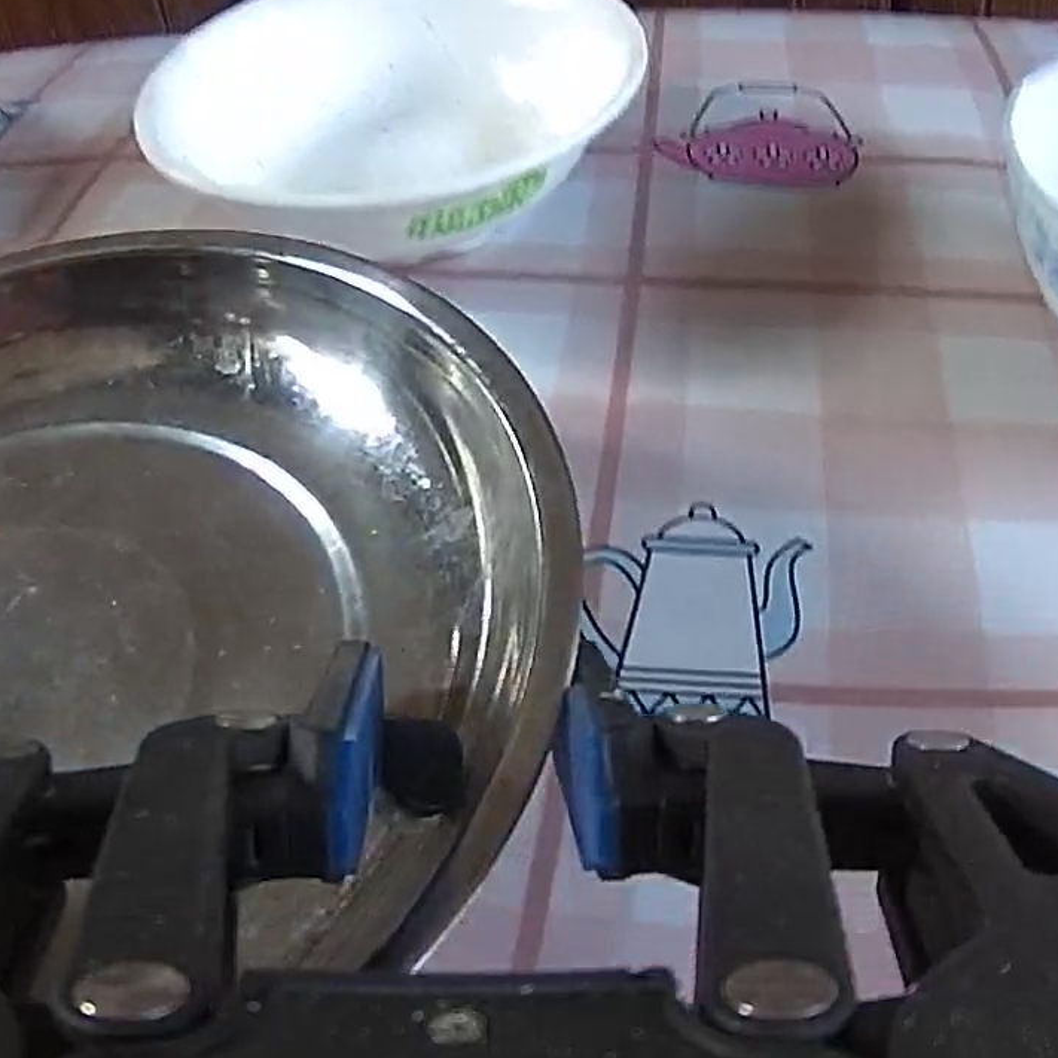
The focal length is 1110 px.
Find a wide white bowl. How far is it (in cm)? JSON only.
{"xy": [390, 118], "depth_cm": 37.0}
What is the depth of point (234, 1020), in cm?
5.5
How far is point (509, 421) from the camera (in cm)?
16.6
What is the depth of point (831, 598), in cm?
22.1
